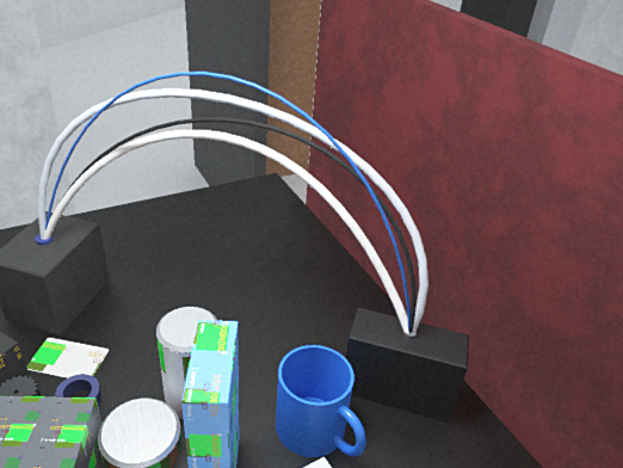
Query: Which has the lower depth value, the box at <213, 416> or the spot at <74, 389>?
Result: The box at <213, 416> is closer to the camera.
Query: So is the mug at <316, 419> further from the camera than 1000 mm, would you say? Write 1 for yes and 0 for no.
Result: 0
Query: How far off is the can at <140, 441> from whoever took this picture?
Result: Somewhere near 562 mm.
Query: For my depth test, please say which of the spot at <71, 431> and the spot at <437, 343> is the farther object.
Result: That would be the spot at <437, 343>.
